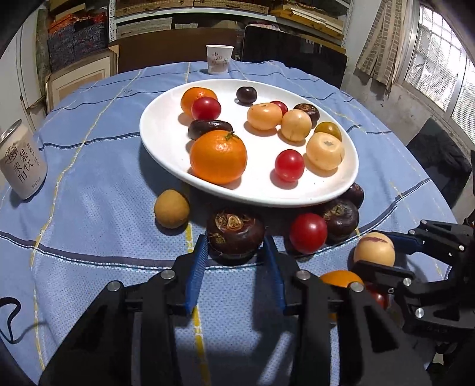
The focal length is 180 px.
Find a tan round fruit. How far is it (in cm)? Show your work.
Location: (171, 209)
Opposite edges: (171, 189), (171, 229)
Apparent size = 229 − 189 = 40 px
Real size ≈ 2.9 cm
Depth = focal length × real size ÷ apparent size = 180 × 2.9 ÷ 40 = 13.1 cm
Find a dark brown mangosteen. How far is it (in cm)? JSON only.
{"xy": [236, 233], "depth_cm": 11.1}
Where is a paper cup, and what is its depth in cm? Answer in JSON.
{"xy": [219, 58], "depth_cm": 36.6}
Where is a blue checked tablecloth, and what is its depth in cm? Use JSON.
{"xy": [89, 178], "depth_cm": 14.8}
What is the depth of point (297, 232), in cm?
12.0
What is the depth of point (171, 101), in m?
0.21
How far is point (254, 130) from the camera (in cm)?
21.8
